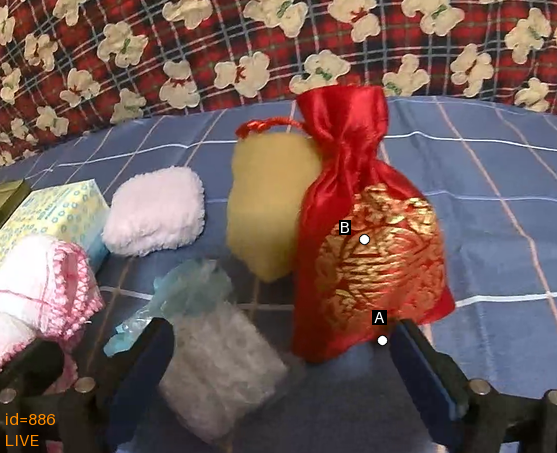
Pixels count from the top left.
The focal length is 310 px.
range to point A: 132 millimetres.
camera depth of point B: 110 millimetres.
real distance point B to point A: 57 millimetres.
